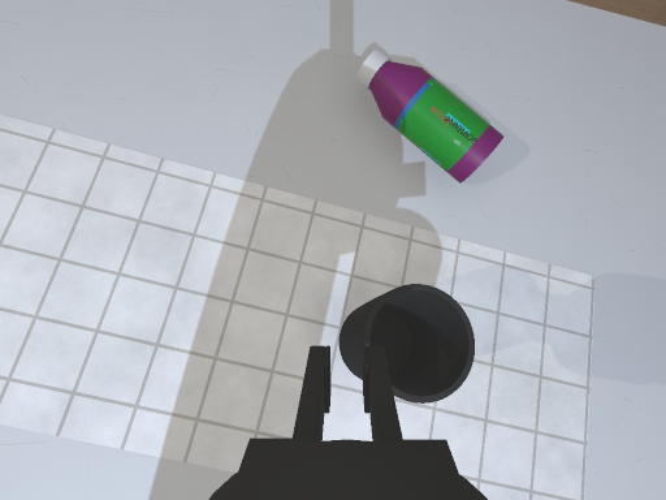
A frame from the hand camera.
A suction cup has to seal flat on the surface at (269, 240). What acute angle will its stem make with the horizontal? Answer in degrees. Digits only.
90

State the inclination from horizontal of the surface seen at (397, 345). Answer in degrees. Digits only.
0

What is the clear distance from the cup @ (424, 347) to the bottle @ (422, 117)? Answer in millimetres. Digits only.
116

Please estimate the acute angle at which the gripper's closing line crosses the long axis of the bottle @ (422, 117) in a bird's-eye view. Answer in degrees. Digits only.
40

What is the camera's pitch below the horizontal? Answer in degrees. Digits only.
74

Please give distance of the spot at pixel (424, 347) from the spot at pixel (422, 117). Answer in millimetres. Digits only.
176

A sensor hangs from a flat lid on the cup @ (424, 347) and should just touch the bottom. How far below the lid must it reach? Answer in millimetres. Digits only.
88

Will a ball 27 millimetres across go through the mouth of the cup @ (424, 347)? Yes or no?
yes

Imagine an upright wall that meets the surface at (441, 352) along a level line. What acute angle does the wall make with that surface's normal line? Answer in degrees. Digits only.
89

